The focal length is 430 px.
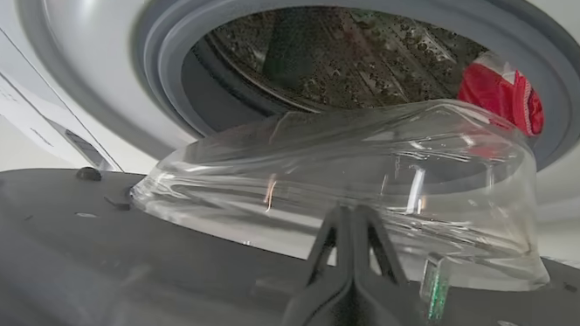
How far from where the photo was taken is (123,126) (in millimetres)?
432

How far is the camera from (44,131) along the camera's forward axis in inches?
18.06

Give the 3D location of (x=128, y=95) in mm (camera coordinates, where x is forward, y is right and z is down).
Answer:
(376, -134, -55)

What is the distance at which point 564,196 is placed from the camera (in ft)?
1.279

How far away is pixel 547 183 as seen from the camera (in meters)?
0.374

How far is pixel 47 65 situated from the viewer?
1.066ft

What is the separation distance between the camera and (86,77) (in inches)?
14.02

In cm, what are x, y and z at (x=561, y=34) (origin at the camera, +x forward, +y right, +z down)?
(20.9, 14.0, -6.7)

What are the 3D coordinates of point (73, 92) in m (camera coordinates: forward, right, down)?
(0.366, -0.173, -0.056)

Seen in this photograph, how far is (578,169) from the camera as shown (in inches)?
13.27

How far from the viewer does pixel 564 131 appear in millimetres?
283

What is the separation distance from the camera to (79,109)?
1.264 feet
